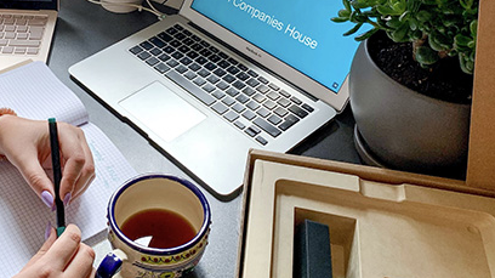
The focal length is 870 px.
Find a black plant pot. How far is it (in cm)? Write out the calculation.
Position in the image: (405, 123)
Edges: (350, 81), (464, 166)
Apparent span = √((464 - 350)² + (166 - 81)²) = 142 px
Physical span ≈ 15.0 cm
Distance from the camera = focal length × physical span / apparent span = 870 × 15.0 / 142 = 91.9 cm
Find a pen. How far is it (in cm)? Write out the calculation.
Position in the image: (56, 174)
Edges: (52, 118), (61, 233)
Apparent span = √((61 - 52)² + (233 - 118)²) = 115 px
Physical span ≈ 12.1 cm
Distance from the camera = focal length × physical span / apparent span = 870 × 12.1 / 115 = 91.5 cm
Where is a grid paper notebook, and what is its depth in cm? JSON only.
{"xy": [0, 193], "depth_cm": 94.0}
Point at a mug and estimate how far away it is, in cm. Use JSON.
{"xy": [153, 231], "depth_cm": 88.0}
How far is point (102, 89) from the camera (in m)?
1.089
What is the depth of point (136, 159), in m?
1.001
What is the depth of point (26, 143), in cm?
94.7
